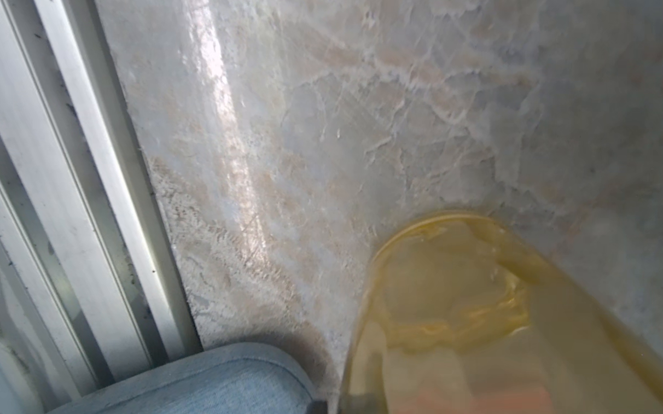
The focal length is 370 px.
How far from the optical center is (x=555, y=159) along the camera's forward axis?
12.4 centimetres

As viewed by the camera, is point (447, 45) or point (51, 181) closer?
point (447, 45)

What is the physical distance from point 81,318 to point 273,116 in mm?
122

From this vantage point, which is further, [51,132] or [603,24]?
[51,132]

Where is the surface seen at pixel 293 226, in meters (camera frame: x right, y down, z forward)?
(-0.014, 0.007, 0.138)

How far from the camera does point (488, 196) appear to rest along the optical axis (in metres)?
0.130

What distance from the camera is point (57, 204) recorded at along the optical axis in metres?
0.139

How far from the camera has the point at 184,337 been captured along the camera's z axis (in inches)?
6.42

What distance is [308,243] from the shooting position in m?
0.140

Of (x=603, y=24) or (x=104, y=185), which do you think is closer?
(x=603, y=24)

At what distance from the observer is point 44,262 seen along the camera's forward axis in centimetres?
14.9

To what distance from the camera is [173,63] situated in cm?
11.8

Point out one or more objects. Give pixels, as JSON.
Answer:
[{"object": "yellow tumbler", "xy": [493, 367]}]

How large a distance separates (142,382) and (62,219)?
69 mm

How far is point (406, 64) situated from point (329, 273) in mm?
77

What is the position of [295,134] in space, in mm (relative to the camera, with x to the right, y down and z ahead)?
(-12, -23, 125)

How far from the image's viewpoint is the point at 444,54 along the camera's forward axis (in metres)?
0.113

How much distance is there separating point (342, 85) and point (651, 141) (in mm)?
104
